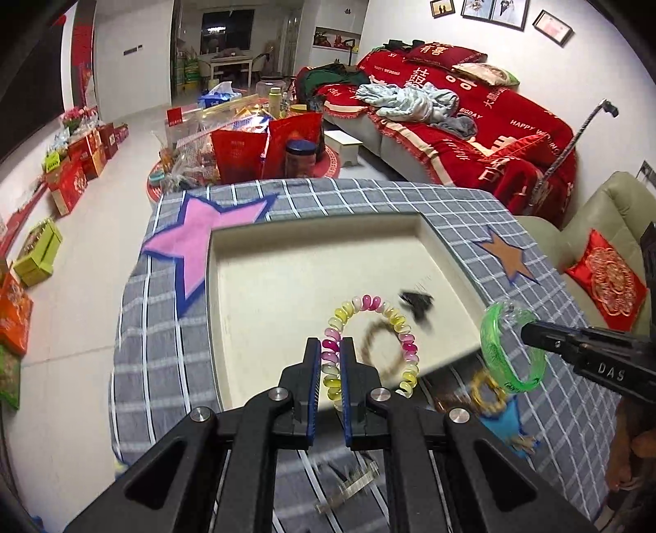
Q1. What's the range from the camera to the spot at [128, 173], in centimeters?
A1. 140.7 centimeters.

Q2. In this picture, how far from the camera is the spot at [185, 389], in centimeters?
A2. 18.3 centimeters.

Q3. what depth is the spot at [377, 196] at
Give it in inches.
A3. 16.8 inches.

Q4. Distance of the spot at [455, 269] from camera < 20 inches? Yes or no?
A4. Yes.

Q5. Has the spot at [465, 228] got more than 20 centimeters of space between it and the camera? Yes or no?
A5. Yes.

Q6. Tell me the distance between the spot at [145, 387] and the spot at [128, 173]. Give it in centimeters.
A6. 213.0 centimeters.

